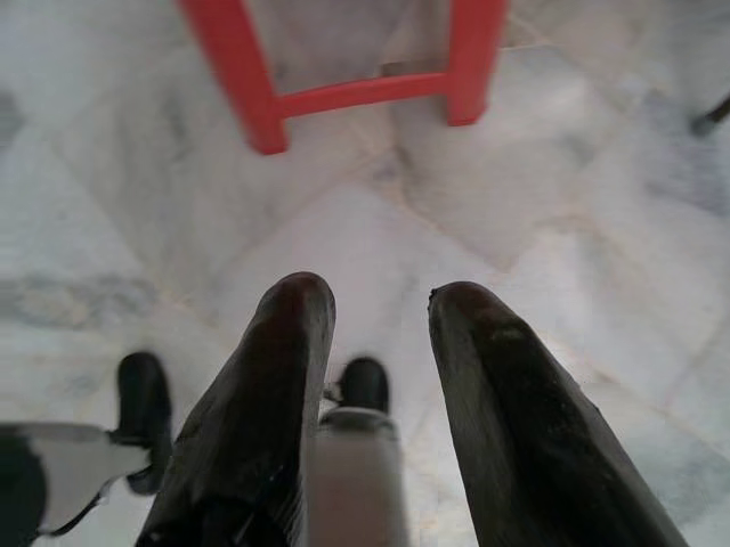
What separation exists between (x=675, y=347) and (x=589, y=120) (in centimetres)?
33.7

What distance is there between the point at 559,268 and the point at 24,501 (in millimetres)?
629

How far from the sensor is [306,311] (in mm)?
80

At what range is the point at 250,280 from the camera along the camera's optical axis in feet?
2.156

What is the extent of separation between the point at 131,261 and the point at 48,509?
359 mm

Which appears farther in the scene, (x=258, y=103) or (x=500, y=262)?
(x=500, y=262)

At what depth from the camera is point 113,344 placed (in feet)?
2.191

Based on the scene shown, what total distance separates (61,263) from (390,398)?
1.709ft

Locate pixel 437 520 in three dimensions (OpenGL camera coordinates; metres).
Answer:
(0.105, -0.345, -0.631)

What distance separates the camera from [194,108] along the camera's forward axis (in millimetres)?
675

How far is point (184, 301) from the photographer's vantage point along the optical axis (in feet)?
2.172

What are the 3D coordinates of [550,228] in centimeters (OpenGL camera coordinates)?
(26.3, 5.9, -63.6)

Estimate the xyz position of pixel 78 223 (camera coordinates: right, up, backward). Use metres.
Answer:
(-0.420, 0.070, -0.677)

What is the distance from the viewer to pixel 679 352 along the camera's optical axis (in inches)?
24.68

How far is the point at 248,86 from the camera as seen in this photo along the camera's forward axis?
0.476 meters

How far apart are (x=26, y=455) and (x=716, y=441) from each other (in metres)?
0.798

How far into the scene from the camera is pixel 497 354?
0.219 ft

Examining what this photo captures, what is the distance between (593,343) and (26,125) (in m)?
0.894

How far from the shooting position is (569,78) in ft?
2.109

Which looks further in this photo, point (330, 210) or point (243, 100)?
point (330, 210)

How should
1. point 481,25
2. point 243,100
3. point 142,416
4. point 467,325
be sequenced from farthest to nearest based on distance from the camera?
1. point 142,416
2. point 243,100
3. point 481,25
4. point 467,325

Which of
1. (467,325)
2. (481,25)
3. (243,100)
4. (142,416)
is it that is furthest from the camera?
(142,416)
